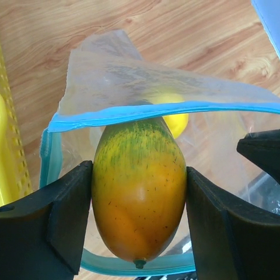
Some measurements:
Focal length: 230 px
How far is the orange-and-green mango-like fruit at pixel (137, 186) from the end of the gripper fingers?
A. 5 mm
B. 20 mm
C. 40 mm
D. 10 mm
C

